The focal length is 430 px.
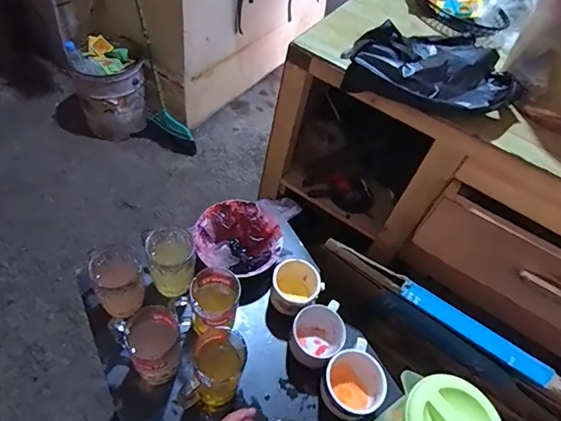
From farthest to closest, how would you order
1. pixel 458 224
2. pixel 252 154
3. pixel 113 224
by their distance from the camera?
1. pixel 252 154
2. pixel 113 224
3. pixel 458 224

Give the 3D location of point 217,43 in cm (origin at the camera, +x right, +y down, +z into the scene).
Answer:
(-28.3, -75.6, 188.0)

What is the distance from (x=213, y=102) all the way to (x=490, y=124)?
1631 mm

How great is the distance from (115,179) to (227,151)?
545mm

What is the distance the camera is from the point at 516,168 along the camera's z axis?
0.656m

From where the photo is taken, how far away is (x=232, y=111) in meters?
2.168

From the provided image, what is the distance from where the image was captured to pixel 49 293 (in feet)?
4.985

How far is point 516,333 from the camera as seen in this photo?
0.934 metres

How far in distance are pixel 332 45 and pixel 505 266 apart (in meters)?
0.464

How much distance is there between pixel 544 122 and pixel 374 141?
0.375 m

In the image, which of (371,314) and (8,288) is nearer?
(371,314)

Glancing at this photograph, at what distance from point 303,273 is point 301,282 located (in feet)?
0.057

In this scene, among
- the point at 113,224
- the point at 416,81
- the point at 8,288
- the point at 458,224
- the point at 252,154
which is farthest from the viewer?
the point at 252,154

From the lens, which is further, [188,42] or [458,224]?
[188,42]

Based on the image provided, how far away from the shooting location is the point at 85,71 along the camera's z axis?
1792 millimetres

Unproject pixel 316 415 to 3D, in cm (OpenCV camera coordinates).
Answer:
(5.3, 30.6, 68.4)

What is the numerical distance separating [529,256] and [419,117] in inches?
10.59

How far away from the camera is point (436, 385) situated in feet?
1.720

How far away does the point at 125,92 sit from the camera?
5.877 feet

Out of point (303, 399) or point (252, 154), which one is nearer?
point (303, 399)

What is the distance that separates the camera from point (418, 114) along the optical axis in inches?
26.93

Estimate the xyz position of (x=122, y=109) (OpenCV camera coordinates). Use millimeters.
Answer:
(-713, -455, 1881)

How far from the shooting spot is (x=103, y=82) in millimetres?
1730
